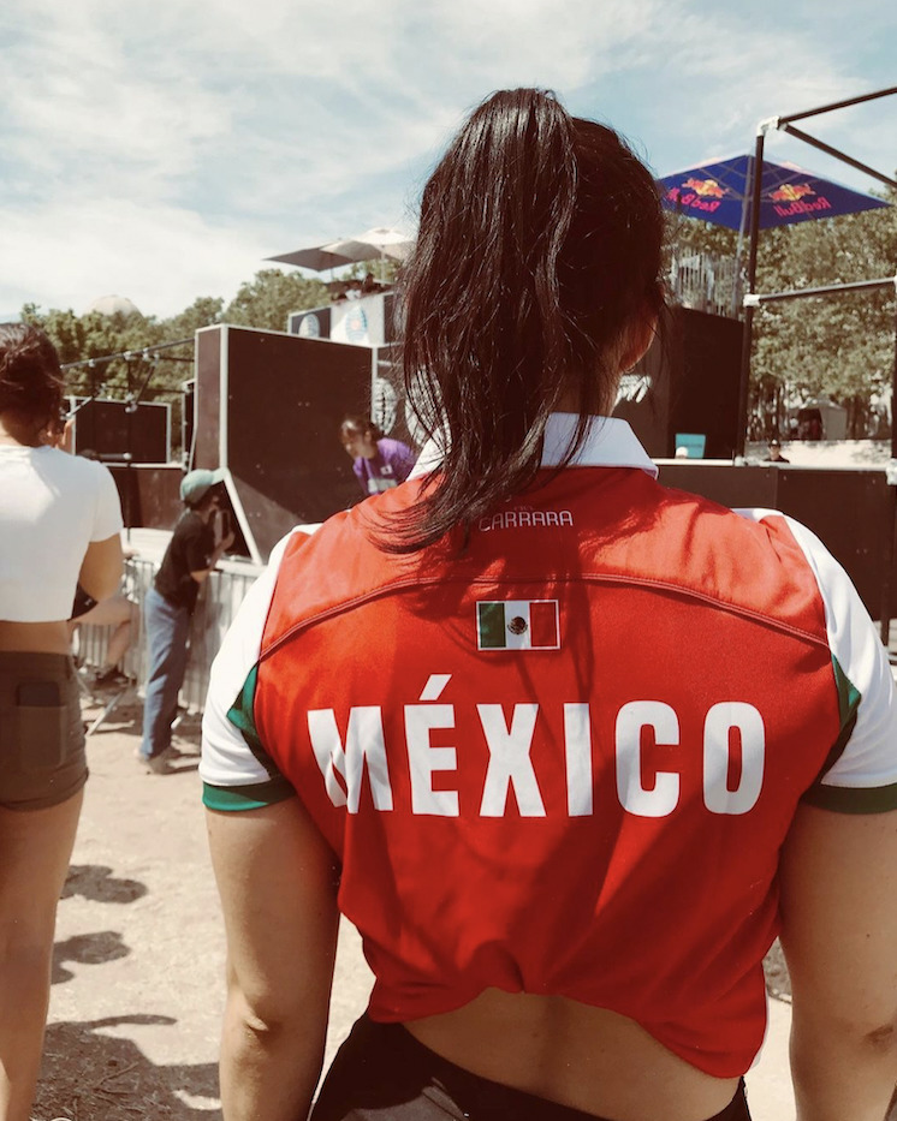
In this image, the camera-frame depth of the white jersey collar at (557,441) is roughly 1163 mm.
